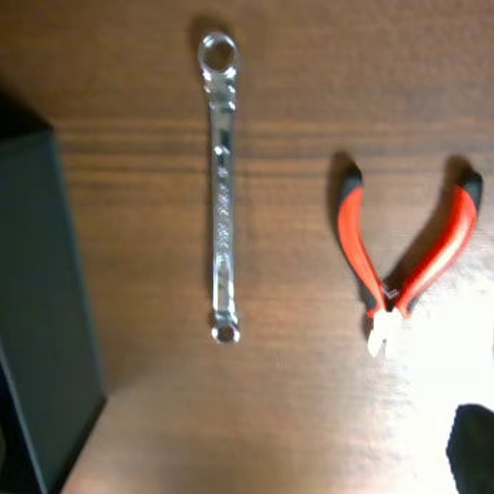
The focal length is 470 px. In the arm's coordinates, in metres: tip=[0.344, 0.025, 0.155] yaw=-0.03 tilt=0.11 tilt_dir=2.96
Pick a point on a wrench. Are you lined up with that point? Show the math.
Wrench: pixel (222, 186)
Where the gripper would land: (261, 198)
Offset right in the picture ≈ -0.020 m
Offset up in the picture ≈ 0.006 m
Picture right, in the arm's axes = (cos(yaw), sin(yaw)) = (cos(-0.03), sin(-0.03)) = (1.000, -0.030)
Picture up, in the arm's axes = (-sin(yaw), cos(yaw)) = (0.030, 1.000)
Move = offset right × picture right + offset up × picture up = -0.020 × (1.000, -0.030) + 0.006 × (0.030, 1.000) = (-0.020, 0.007) m
New position = tip + move = (0.344, 0.025) + (-0.020, 0.007) = (0.324, 0.032) m
Distance to move = √((-0.020)² + 0.007²) = 0.021 m
Lined up (within 0.02 m)? 0.021 ≥ 0.02, so no
